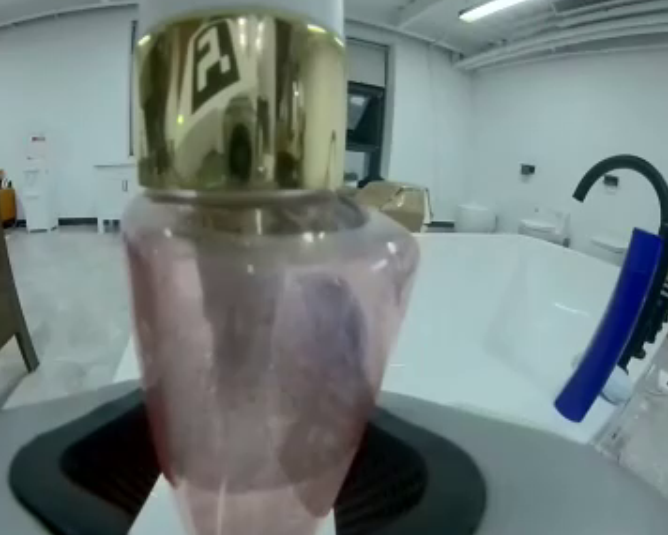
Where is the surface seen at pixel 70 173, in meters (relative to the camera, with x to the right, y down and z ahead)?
(-3.002, -1.105, 2.246)

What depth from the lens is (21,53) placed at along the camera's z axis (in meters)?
1.439

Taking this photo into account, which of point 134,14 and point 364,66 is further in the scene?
point 364,66

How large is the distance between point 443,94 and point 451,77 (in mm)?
307

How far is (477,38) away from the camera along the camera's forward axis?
125.36 inches

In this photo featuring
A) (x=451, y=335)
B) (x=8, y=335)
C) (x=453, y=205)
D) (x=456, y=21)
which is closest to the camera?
(x=8, y=335)

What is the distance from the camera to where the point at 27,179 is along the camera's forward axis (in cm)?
187.7

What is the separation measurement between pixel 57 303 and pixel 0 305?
759mm

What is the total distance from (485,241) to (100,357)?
5.314 ft

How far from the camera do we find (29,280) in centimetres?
120.9

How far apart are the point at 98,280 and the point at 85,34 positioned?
303.5 centimetres

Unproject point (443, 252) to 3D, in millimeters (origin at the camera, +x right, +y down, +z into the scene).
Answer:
(403, -51, 1058)

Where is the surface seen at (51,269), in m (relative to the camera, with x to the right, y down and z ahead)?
(-2.046, 0.049, 1.417)

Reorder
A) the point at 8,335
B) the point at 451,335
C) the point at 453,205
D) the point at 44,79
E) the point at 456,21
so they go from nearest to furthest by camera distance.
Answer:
1. the point at 8,335
2. the point at 451,335
3. the point at 44,79
4. the point at 456,21
5. the point at 453,205

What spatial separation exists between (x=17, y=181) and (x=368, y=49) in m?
4.929

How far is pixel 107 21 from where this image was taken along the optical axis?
1.828 meters

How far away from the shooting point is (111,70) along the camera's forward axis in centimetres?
206.9

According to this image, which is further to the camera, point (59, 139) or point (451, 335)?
point (59, 139)

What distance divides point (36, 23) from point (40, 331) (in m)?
3.830

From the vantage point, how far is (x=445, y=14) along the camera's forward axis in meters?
2.716

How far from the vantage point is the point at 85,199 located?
95.60 inches

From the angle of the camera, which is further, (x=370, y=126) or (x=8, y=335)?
(x=370, y=126)

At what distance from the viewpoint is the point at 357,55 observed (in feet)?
10.762
